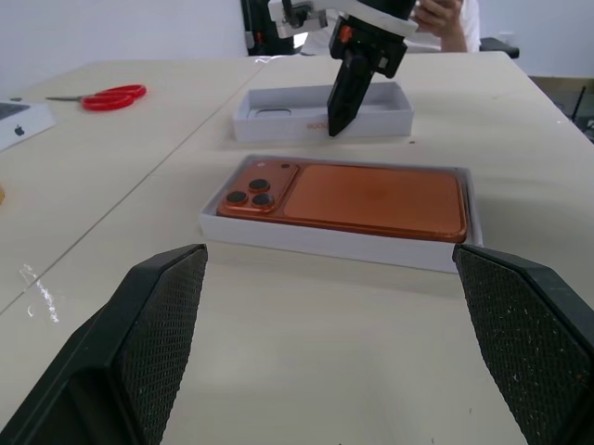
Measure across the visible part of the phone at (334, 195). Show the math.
Actual size ≈ 15.6 cm
Opposite edges: (230, 186), (465, 208)
Size in pixels = √((465 − 230)² + (208 − 186)²) = 236 px
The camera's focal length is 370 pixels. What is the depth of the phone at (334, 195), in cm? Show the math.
Distance = focal length × actual size ÷ size in pixels = 370 × 15.6 ÷ 236 = 24.5 cm
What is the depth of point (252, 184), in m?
0.256
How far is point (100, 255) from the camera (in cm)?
25.2
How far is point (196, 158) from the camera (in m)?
0.361
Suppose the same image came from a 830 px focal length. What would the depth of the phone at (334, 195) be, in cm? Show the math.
Distance = focal length × actual size ÷ size in pixels = 830 × 15.6 ÷ 236 = 54.9 cm
